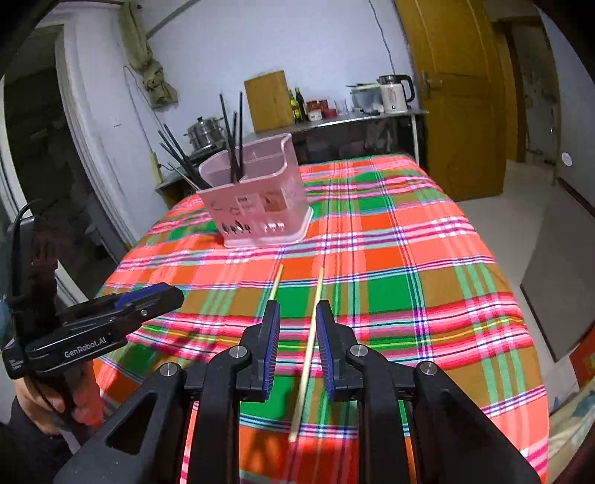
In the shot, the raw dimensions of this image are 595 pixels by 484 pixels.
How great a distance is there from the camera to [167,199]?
4.757ft

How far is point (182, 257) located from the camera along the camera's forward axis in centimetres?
38.7

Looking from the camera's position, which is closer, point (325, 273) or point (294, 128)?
point (325, 273)

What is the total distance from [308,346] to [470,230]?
0.819 ft

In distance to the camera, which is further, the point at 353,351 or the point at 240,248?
the point at 240,248

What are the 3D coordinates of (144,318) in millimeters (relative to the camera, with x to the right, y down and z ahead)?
(-114, 52, 139)

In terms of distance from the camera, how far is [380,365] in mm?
69

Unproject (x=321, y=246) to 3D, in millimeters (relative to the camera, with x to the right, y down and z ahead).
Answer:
(34, -4, 309)

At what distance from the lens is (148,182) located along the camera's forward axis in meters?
1.282

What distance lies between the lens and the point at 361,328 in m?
0.196

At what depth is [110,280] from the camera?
0.413m

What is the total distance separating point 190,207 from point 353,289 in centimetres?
56.1

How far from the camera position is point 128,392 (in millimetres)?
185

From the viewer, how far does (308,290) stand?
0.834 ft

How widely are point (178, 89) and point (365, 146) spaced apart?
5.069 ft

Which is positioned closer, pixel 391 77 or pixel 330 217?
pixel 330 217

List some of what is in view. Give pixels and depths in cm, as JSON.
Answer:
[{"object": "white electric kettle", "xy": [394, 93], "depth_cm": 96.8}]

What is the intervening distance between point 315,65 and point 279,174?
5.114 feet
